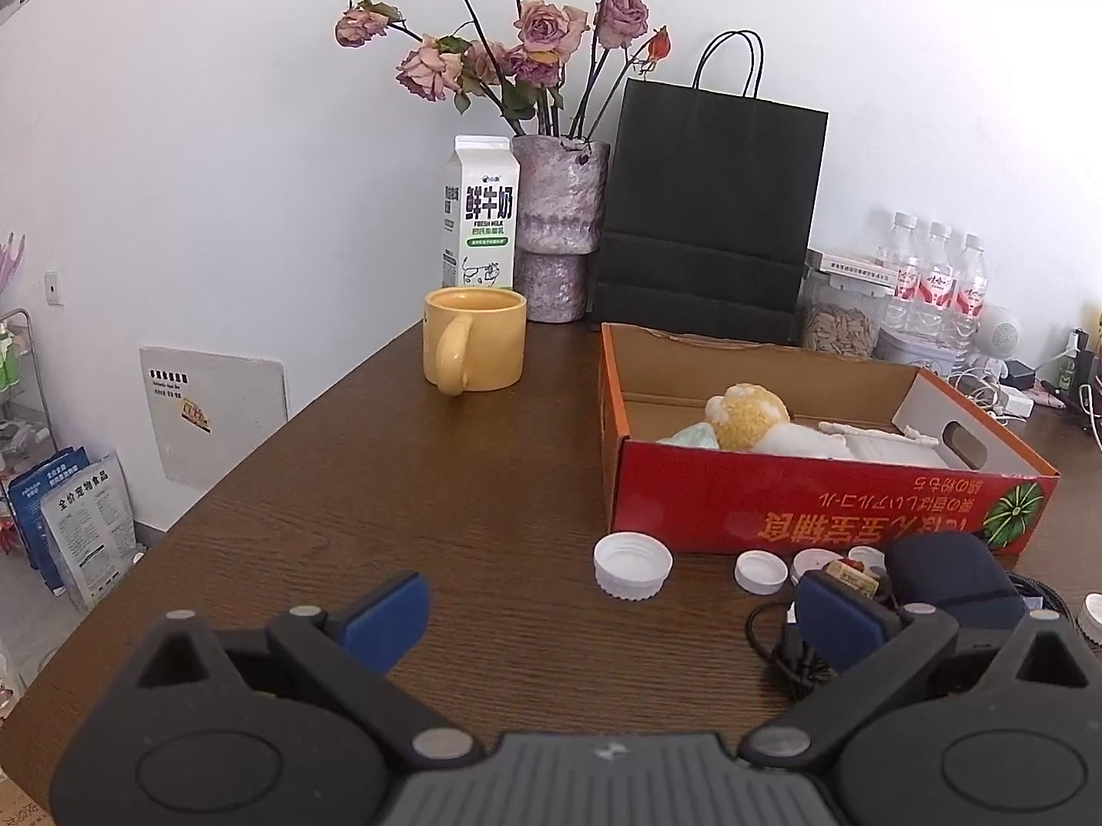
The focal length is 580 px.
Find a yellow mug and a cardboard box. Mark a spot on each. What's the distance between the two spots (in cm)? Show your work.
Yellow mug: pixel (472, 328), depth ≈ 47.6 cm
Cardboard box: pixel (695, 498), depth ≈ 31.0 cm
Offset in the image plane ≈ 20.7 cm
Depth offset = 47.6 − 31.0 = 16.6 cm
Straight-line distance = √(offset in the image plane² + depth offset²) = √(20.7² + 16.6²) = 26.5 cm
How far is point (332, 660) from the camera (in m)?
0.075
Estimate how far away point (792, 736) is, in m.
0.061
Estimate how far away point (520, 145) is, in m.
0.630
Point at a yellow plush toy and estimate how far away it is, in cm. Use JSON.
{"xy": [741, 415], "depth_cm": 38.8}
